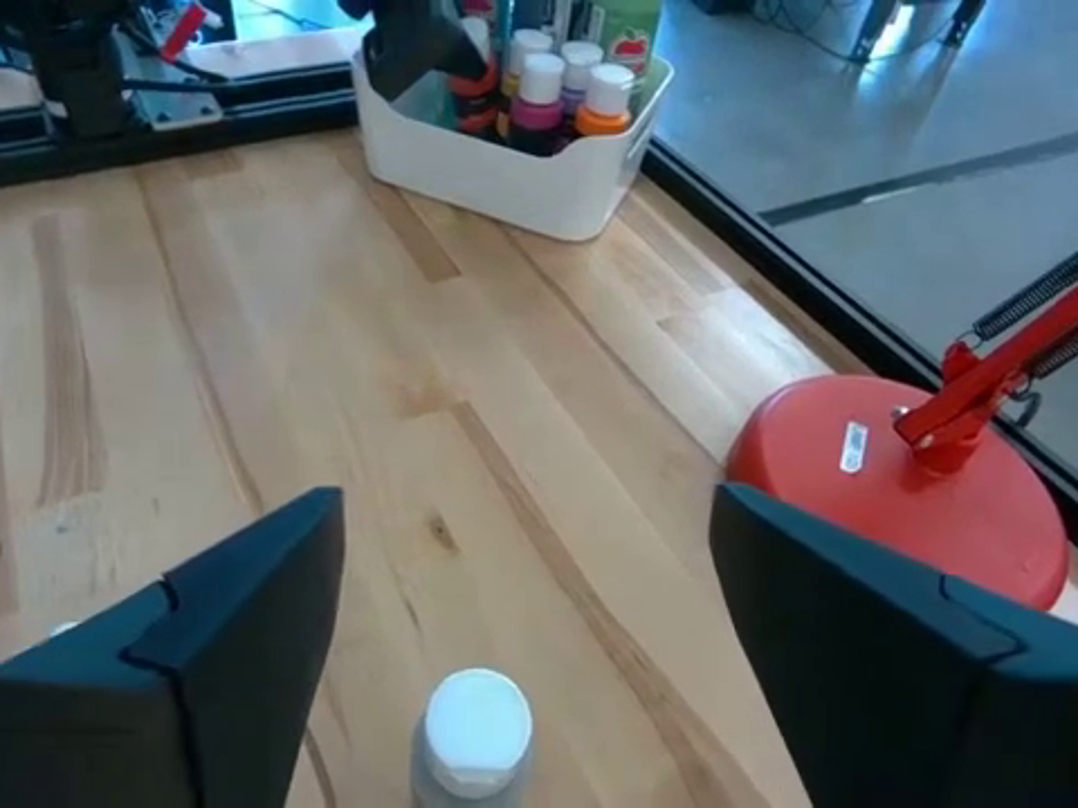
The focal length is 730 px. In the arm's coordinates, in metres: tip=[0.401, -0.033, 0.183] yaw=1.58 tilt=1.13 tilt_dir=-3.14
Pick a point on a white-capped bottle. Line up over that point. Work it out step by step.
White-capped bottle: at (479, 730)
Spot straight below the gripper: (515, 746)
Error right in the image ~ -0.009 m
Error up in the image ~ 0.004 m
Image right, in the arm's axes = (cos(yaw), sin(yaw)) = (cos(1.58), sin(1.58)) = (-0.009, 1.000)
Image up, in the arm's axes = (-sin(yaw), cos(yaw)) = (-1.000, -0.009)
Move = error right * image right + error up * image up = -0.009 * (-0.009, 1.000) + 0.004 * (-1.000, -0.009) = (-0.004, -0.009) m
New position = tip + move = (0.401, -0.033) + (-0.004, -0.009) = (0.397, -0.042) m
Distance to move = sqrt((-0.004)**2 + (-0.009)**2) = 0.010 m
Lined up before the move (within 0.02 m)? 0.010 < 0.02, so yes
